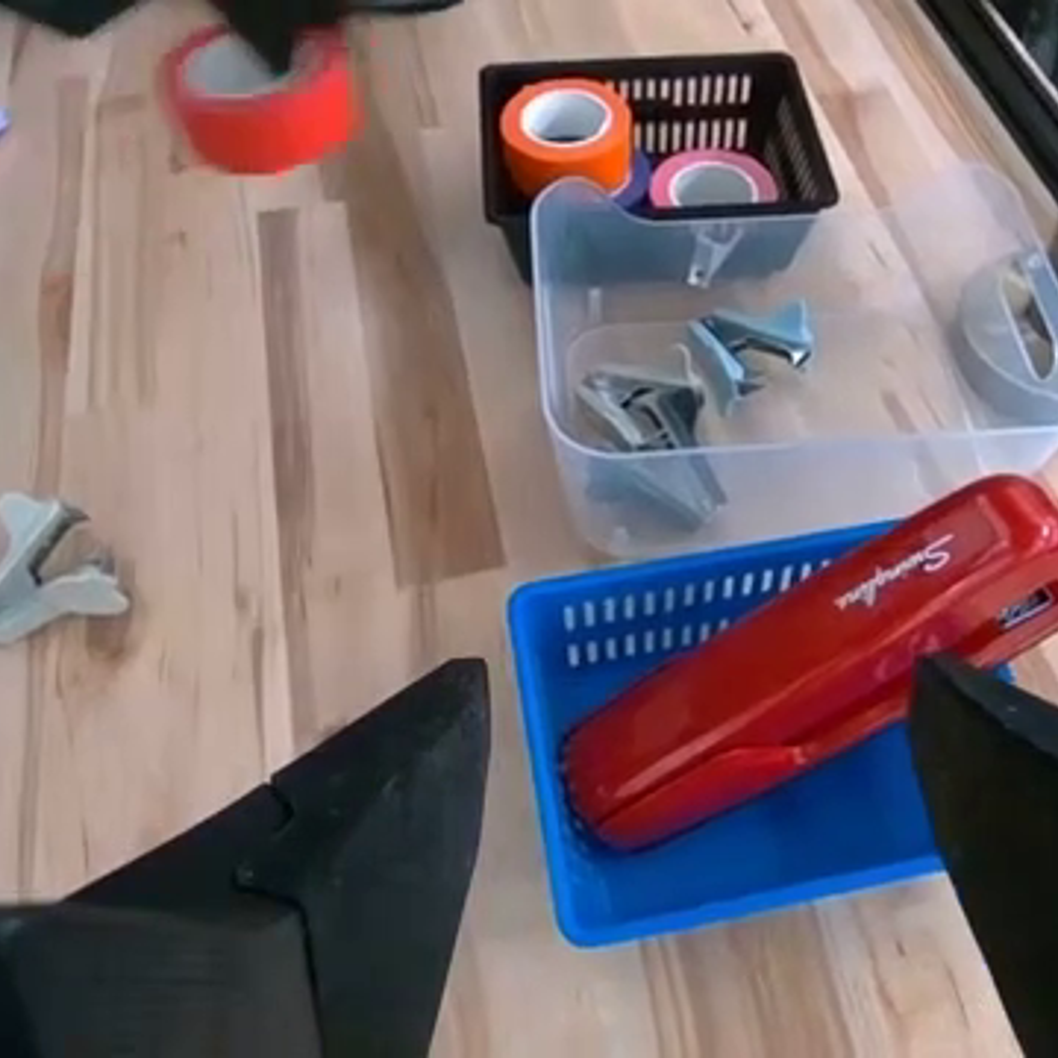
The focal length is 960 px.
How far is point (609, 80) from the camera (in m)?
0.471
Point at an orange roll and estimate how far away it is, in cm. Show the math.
Pixel: (562, 116)
Edge pixels: (504, 140), (630, 131)
Span in the image = √((630 - 504)² + (140 - 131)²) = 126 px
Real span ≈ 5.9 cm
Depth = focal length × real span / span in the image = 960 × 5.9 / 126 = 45.0 cm
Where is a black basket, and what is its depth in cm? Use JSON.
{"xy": [712, 101], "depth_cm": 48.6}
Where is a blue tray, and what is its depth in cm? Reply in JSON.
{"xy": [830, 836], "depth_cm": 32.6}
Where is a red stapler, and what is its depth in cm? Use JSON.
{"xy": [988, 571], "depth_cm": 24.1}
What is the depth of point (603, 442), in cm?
40.2
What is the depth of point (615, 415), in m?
0.394
